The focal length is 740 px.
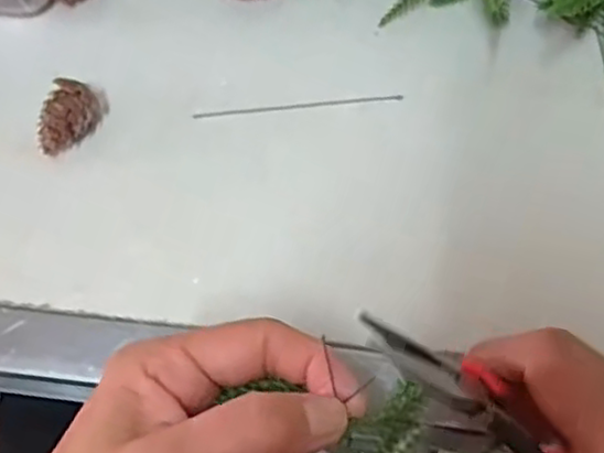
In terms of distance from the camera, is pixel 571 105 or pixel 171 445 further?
pixel 571 105

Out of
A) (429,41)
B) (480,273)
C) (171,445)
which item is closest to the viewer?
(171,445)

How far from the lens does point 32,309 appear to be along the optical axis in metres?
0.342

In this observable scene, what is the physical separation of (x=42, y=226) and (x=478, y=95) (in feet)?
0.708

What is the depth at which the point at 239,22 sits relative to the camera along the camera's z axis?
0.376 m

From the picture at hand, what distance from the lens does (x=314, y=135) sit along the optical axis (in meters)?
0.356

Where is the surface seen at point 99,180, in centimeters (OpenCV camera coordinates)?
(-9.6, -2.2, 35.8)

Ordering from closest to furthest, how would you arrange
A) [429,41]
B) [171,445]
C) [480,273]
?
1. [171,445]
2. [480,273]
3. [429,41]

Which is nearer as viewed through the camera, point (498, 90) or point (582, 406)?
point (582, 406)

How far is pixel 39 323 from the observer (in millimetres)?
341

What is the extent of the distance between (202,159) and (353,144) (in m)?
0.072

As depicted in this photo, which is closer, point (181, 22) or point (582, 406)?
point (582, 406)

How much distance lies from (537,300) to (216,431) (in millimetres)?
177

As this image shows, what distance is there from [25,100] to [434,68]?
0.200m

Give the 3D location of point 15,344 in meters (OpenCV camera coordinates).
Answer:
(-0.127, 0.053, 0.337)

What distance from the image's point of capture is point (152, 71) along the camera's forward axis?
1.217 ft

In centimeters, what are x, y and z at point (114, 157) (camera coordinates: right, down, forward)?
(-9.0, -3.3, 36.1)

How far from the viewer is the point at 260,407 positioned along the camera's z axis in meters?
0.212

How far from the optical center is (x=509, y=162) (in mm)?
346

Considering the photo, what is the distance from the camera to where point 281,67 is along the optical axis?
0.368m

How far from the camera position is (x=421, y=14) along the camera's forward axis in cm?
36.9

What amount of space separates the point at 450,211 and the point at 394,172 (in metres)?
0.032

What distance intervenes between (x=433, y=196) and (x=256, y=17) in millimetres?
128
